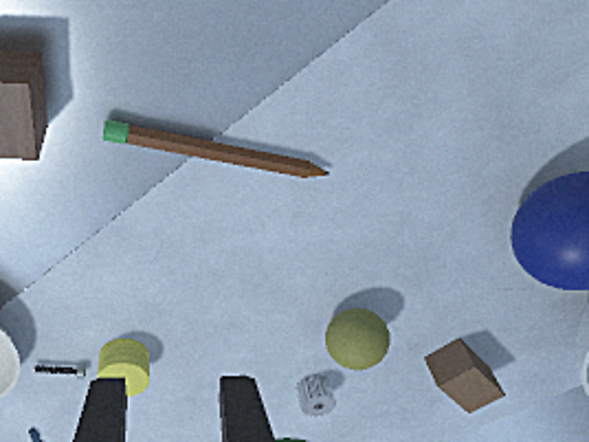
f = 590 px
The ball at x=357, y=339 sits 0.40 m from the camera.
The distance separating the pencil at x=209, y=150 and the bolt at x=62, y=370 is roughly 0.21 m.
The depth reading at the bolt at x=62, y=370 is 0.40 m.
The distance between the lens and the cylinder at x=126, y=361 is 0.39 m.
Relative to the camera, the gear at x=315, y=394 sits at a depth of 0.45 m.
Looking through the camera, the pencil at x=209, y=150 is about 0.33 m away.
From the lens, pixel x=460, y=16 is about 0.33 m away.
